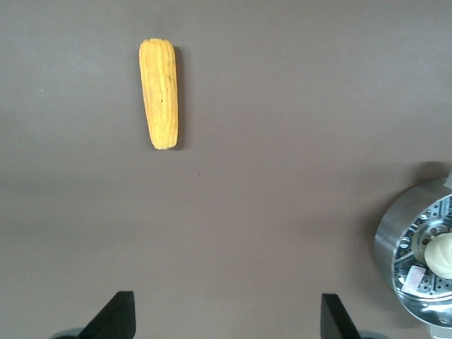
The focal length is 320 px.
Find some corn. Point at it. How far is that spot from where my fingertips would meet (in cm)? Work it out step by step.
Where the fingertips would meet: pixel (230, 300), depth ≈ 16.4 cm
Corn: pixel (155, 52), depth ≈ 43.9 cm
Ahead = object depth - fingertip depth = 43.9 - 16.4 = 27.5 cm
Right of the fingertips ≈ -12.3 cm
Down from the fingertips ≈ -24.5 cm
Total distance = sqrt(ahead^2 + right^2 + down^2) = sqrt(27.5^2 + (-12.3)^2 + (-24.5)^2) = 38.8 cm
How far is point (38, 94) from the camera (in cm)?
49.0
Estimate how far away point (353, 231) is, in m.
0.56
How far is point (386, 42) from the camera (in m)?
0.48
